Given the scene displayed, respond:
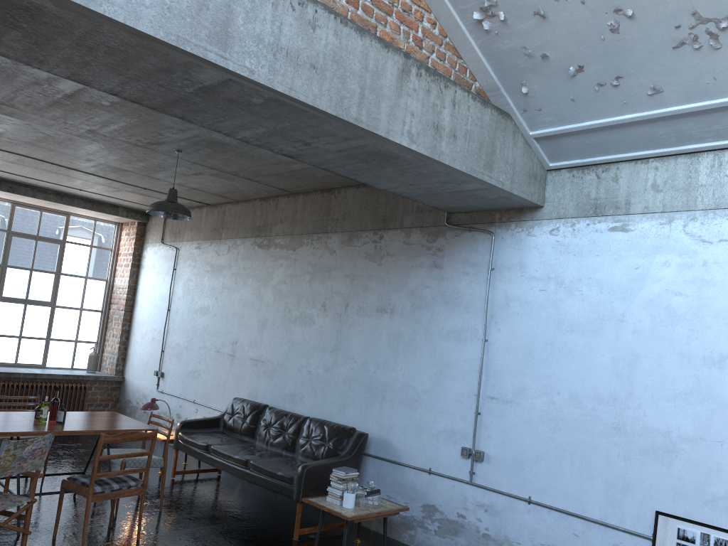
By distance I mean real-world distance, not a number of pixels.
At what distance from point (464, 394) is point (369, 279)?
1.88m

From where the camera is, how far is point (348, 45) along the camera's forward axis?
4.13 metres

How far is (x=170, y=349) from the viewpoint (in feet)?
34.4

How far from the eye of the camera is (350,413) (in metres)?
7.26

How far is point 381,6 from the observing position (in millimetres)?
4497

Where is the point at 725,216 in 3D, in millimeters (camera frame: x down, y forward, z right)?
(-426, 4753, 2726)

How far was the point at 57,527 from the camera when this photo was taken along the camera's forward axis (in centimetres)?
551

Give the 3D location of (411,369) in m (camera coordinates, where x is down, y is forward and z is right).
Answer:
(1.03, 6.72, 0.50)

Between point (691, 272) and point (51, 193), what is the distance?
32.1 ft

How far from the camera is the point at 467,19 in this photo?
483 centimetres

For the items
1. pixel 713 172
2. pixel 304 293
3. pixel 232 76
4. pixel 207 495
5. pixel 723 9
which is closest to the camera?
pixel 232 76

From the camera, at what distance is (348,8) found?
4.27 meters

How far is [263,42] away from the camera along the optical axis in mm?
3664

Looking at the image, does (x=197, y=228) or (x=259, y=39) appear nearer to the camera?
(x=259, y=39)

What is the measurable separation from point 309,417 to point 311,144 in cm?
376

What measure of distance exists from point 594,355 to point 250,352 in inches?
197

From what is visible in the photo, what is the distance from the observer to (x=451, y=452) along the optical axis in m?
6.19

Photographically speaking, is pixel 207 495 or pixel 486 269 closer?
pixel 486 269

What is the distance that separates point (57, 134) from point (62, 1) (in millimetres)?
4615

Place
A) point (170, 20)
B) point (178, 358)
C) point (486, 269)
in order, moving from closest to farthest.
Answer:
1. point (170, 20)
2. point (486, 269)
3. point (178, 358)

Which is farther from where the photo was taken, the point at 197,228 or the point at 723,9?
the point at 197,228

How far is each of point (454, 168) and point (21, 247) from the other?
9135mm

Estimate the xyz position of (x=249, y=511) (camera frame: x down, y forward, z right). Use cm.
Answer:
(262, 692, -126)
